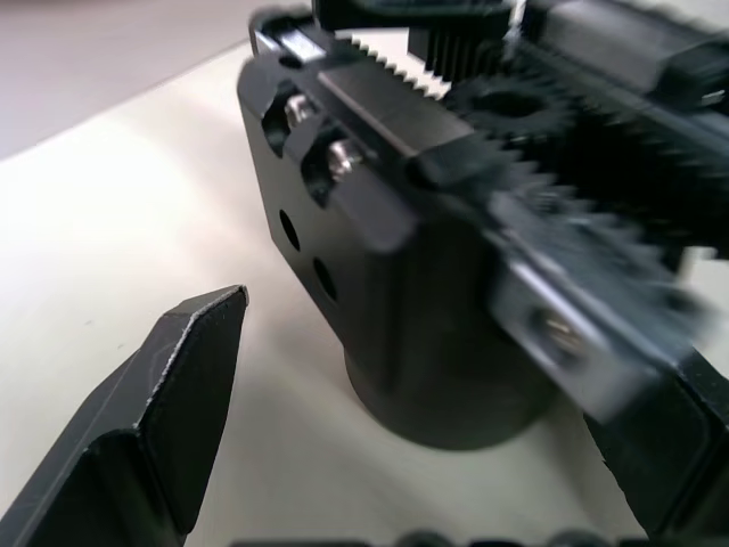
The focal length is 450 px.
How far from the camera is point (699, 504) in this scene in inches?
2.48

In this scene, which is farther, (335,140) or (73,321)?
(73,321)

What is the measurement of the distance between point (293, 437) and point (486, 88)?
74 mm

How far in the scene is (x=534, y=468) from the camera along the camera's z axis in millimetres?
90

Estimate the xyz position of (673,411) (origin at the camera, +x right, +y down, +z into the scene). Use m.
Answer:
(0.045, 0.020, 0.064)

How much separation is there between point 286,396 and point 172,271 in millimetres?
47

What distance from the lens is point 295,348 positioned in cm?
10.5

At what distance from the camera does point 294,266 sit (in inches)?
3.82

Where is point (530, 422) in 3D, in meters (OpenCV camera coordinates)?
(0.035, 0.032, 0.094)

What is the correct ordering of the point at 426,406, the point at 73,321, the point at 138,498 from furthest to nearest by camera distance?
the point at 73,321, the point at 426,406, the point at 138,498

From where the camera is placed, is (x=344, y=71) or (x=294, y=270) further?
(x=294, y=270)

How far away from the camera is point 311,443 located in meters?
0.092

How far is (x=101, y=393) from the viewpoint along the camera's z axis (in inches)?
2.45

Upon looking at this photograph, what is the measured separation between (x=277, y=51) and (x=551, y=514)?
0.097 metres

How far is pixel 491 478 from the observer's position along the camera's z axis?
90mm

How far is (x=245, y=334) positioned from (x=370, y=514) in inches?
1.87

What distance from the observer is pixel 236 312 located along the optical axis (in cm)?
8.7
